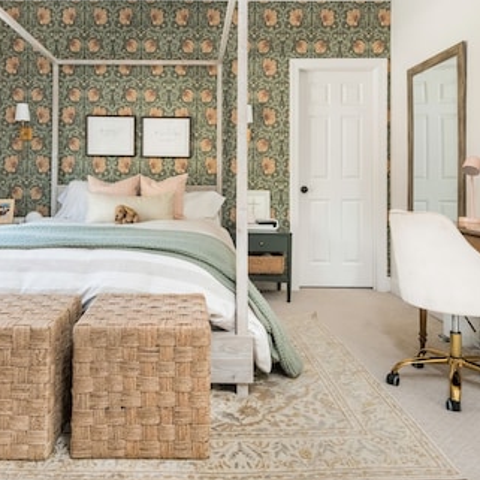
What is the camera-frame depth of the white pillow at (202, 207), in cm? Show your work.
Opposite edges: (183, 204), (224, 203)
Actual span across the line of sight: about 33.1 cm
Apparent span = sqrt((224 - 183)^2 + (204 - 203)^2) = 41 px
Focal length: about 480 px
Depth = focal length * actual span / apparent span = 480 * 33.1 / 41 = 387.5 cm
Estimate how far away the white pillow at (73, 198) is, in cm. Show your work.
Opposite edges: (73, 180), (73, 221)
Actual span across the line of sight: about 33.9 cm
Apparent span = 221 - 180 = 41 px
Depth = focal length * actual span / apparent span = 480 * 33.9 / 41 = 396.9 cm
